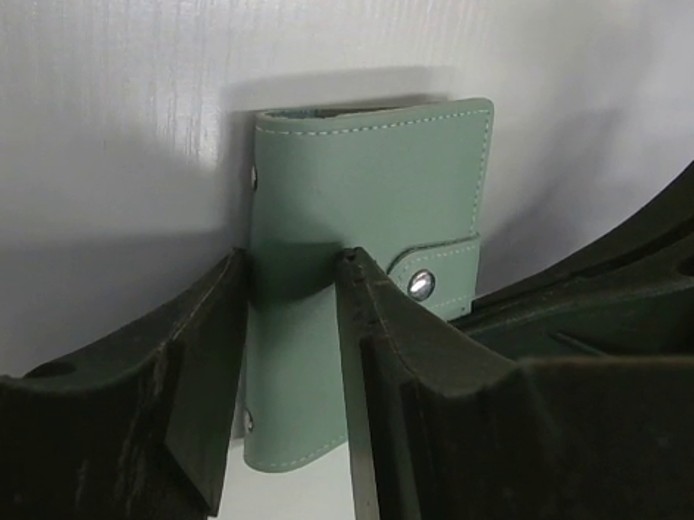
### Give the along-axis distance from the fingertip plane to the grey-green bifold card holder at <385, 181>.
1.6 centimeters

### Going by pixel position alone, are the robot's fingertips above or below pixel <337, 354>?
above

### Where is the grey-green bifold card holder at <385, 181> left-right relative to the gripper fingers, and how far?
2.6 centimeters right

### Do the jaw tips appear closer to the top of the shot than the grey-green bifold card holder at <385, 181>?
no

